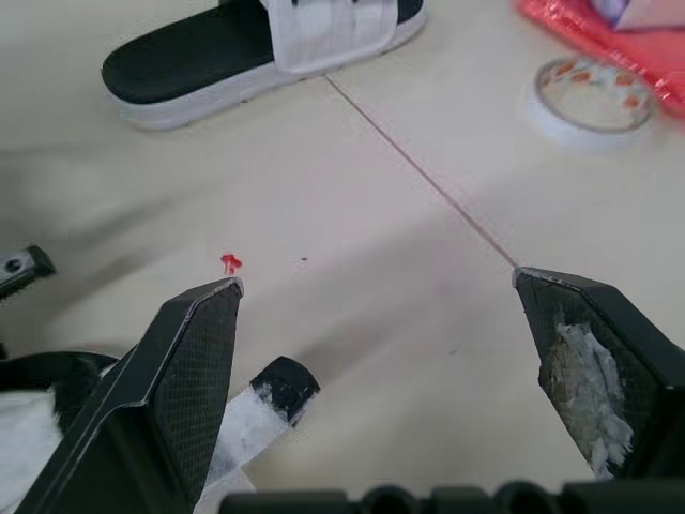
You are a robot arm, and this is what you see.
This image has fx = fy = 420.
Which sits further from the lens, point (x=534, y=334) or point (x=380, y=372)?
In terms of distance to the camera, between point (x=380, y=372) and point (x=534, y=334) the larger belongs to point (x=380, y=372).
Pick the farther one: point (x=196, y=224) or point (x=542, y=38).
Of point (x=196, y=224) and point (x=542, y=38), the one with the larger depth is point (x=542, y=38).
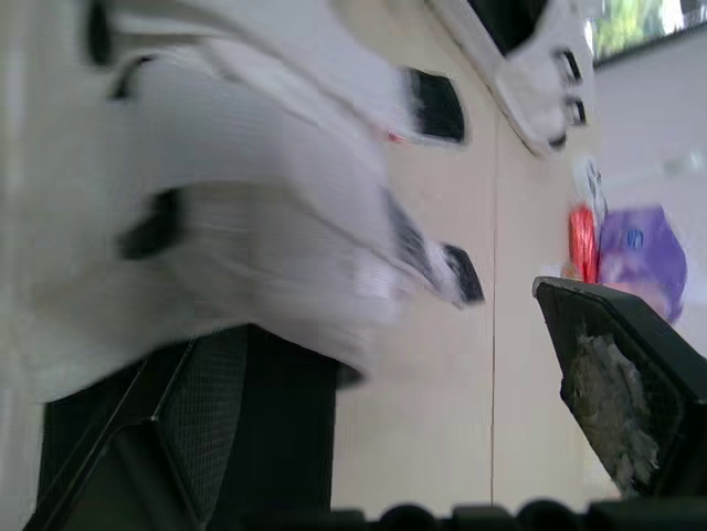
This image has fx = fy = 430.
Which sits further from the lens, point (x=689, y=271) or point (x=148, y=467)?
In terms of distance to the camera, between point (x=148, y=467) and point (x=689, y=271) the larger belongs to point (x=689, y=271).
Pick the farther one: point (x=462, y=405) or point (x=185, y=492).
Of point (x=462, y=405) and point (x=185, y=492), the one with the larger depth is point (x=462, y=405).
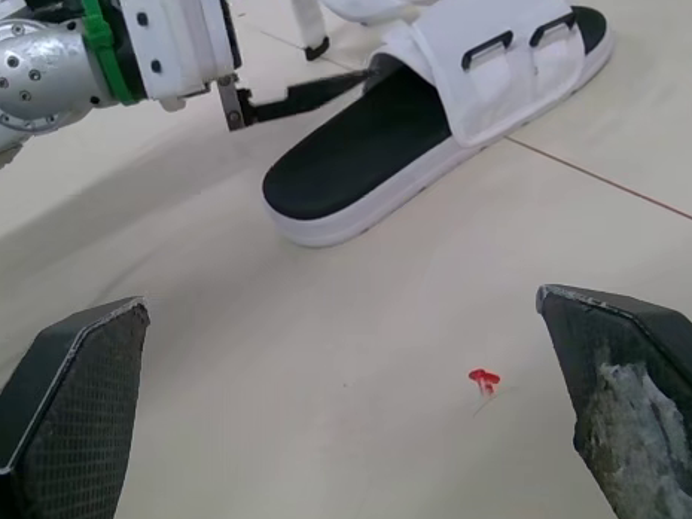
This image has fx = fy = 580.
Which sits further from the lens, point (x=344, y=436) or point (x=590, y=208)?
In terms of distance to the camera, between point (x=590, y=208) and point (x=344, y=436) the larger belongs to point (x=590, y=208).
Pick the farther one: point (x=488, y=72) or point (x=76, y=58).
Of point (x=488, y=72) and point (x=76, y=58), the one with the larger depth is point (x=488, y=72).
